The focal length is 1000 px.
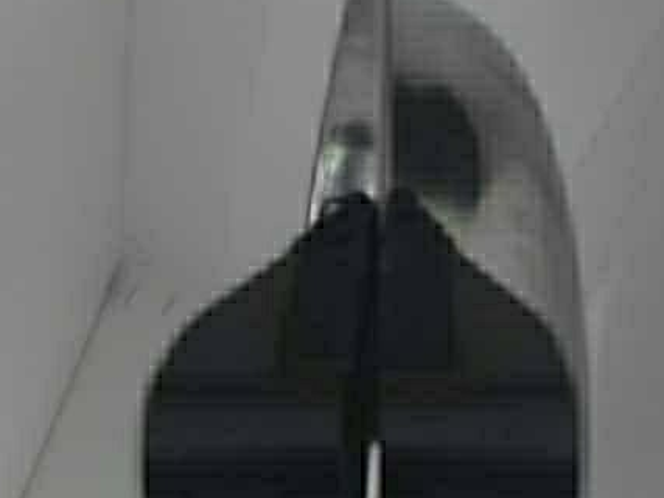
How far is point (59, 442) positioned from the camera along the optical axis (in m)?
0.667

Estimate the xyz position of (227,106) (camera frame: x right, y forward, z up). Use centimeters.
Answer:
(-6.2, 60.1, 8.5)

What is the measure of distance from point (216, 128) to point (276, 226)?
9.5cm

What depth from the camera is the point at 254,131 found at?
61.4cm

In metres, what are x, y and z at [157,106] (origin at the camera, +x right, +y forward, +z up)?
(-0.106, 0.614, 0.087)

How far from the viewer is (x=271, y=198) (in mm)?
661

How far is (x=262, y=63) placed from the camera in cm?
57.8

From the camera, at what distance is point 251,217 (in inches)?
26.85

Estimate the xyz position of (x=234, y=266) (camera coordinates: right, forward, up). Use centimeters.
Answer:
(-7.1, 73.3, -1.3)

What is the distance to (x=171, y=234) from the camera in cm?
71.7

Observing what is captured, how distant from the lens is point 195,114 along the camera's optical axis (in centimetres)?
61.2

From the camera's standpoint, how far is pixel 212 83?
1.939 feet

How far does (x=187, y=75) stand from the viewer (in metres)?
0.596
